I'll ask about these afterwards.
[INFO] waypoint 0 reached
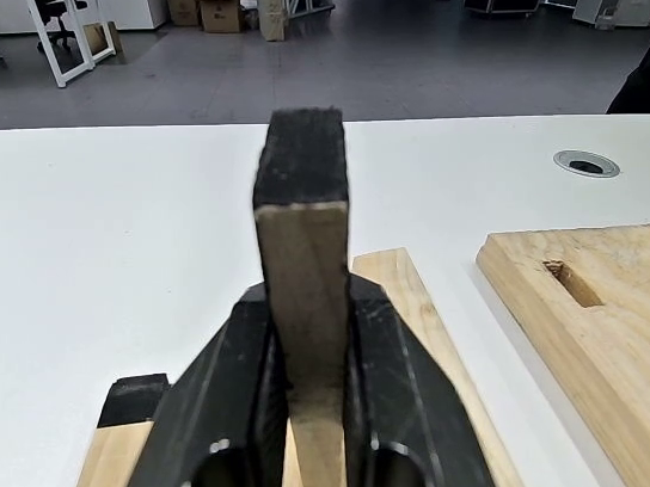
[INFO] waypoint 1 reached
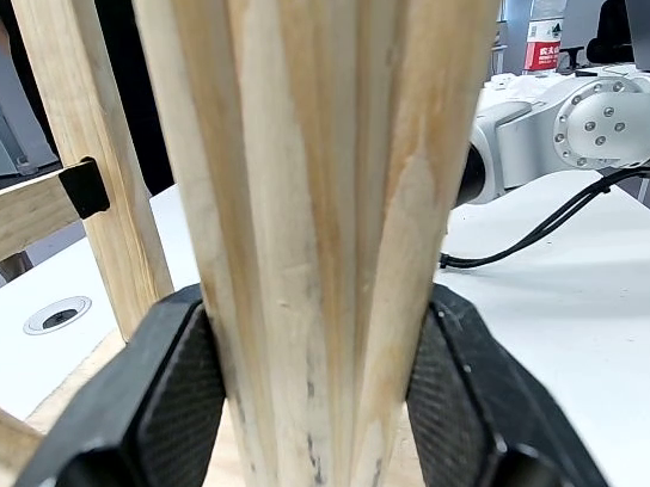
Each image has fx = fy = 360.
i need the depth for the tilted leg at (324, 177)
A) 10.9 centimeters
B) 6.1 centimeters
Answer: B)
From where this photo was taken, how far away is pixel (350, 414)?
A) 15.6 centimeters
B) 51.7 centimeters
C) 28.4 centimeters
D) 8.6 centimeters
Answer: D)
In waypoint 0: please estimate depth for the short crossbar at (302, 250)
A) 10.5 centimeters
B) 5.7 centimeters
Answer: B)
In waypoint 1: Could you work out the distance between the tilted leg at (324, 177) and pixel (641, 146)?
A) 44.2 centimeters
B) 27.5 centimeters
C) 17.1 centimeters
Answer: B)
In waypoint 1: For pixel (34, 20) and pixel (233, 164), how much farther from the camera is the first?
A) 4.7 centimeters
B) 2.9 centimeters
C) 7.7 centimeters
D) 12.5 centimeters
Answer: D)
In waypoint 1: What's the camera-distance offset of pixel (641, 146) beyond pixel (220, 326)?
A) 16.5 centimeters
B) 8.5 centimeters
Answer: A)
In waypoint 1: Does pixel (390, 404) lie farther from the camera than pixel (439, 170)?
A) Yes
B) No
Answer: A)
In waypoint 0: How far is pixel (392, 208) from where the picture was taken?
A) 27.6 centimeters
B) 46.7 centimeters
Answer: A)
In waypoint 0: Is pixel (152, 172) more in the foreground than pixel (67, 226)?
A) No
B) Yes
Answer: A)
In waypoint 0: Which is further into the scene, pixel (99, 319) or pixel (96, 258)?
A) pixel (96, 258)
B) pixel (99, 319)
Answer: A)
